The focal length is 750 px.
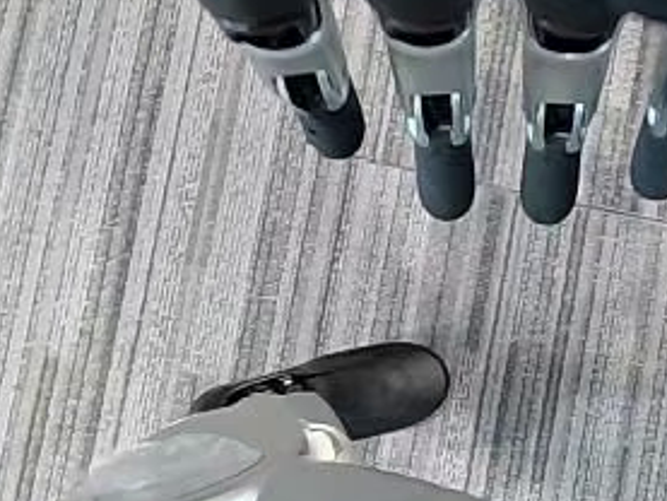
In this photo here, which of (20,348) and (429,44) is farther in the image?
(20,348)

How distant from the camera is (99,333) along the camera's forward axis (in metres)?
0.56

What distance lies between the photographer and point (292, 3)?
0.11 m

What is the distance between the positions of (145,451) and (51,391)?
273 mm

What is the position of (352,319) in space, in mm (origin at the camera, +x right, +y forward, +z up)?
(14, 541, -49)

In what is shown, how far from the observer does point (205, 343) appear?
55.0 centimetres

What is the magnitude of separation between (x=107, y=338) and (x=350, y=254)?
17.1 cm

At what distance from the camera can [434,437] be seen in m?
0.52

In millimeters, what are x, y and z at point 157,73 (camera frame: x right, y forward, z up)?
(-113, 578, 118)

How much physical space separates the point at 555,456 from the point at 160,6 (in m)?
0.41

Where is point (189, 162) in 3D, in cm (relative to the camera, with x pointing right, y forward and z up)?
(-9.4, 56.8, 5.8)

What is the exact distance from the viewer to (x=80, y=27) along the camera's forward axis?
23.14 inches

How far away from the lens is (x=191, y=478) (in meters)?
0.28

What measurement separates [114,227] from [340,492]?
0.41 m

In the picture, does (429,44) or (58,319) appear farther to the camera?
(58,319)

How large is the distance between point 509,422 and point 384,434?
0.09 metres

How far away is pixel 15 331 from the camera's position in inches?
22.33

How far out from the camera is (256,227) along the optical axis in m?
0.56

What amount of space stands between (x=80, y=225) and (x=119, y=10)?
0.15 metres

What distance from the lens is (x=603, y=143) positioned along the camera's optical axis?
53.2 centimetres
